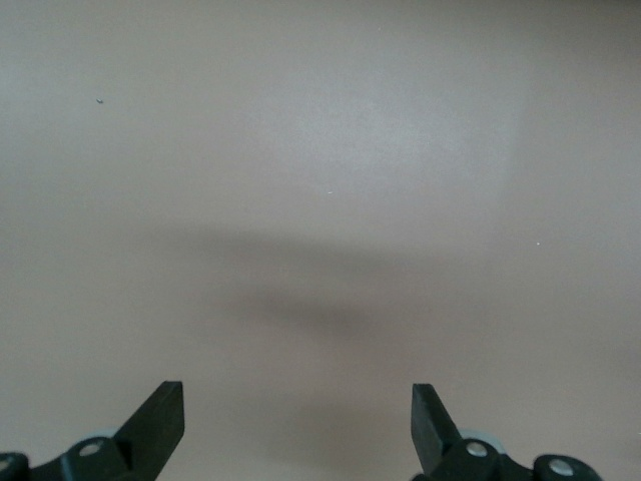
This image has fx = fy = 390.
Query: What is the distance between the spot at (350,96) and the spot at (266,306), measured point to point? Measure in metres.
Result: Around 0.285 metres.
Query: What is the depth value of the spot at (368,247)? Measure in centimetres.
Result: Around 49.7 centimetres.
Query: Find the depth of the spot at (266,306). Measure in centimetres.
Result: 51.4 centimetres.
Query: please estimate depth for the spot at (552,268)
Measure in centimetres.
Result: I'd say 49.3 centimetres.
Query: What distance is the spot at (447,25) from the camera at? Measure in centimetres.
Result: I'd say 45.1 centimetres.
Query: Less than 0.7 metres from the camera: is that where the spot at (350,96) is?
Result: yep
